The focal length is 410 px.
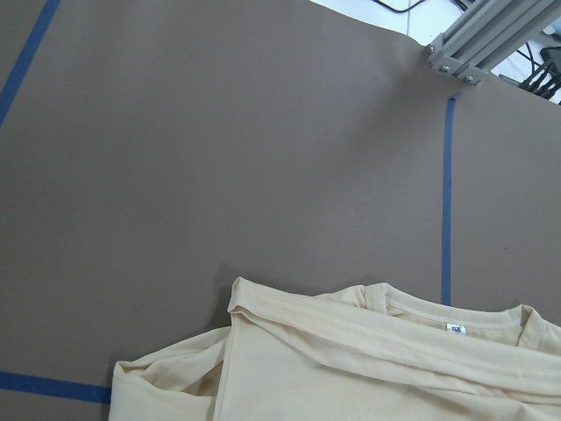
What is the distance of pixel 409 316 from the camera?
35.8cm

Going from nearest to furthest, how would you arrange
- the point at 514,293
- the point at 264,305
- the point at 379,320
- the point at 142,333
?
the point at 142,333
the point at 264,305
the point at 379,320
the point at 514,293

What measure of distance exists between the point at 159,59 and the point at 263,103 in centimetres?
9.7

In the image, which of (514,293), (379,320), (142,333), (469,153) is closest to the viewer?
(142,333)

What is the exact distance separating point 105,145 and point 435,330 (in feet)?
1.037

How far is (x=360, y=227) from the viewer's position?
0.369 meters

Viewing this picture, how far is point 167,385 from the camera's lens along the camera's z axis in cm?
28.2

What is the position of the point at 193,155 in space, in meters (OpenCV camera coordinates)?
(-0.073, -0.047, 0.338)

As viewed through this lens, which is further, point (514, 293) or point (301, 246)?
point (514, 293)

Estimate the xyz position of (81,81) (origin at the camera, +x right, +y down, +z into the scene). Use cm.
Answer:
(-16.0, -10.6, 32.7)

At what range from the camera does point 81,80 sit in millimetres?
327

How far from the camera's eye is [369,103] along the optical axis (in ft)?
1.361

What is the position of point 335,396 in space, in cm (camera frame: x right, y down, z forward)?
(4.2, 14.3, 31.6)

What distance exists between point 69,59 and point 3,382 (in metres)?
0.243

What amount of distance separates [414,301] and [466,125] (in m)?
0.213

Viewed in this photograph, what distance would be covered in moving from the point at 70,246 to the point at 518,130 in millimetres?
480

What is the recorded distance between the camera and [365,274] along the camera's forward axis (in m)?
0.357

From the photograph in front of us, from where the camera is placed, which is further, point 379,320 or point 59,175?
point 379,320

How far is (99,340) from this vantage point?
278 mm

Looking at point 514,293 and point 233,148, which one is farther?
point 514,293

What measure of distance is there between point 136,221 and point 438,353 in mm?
275

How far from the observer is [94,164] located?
311 millimetres

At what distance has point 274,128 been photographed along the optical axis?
37.1 cm
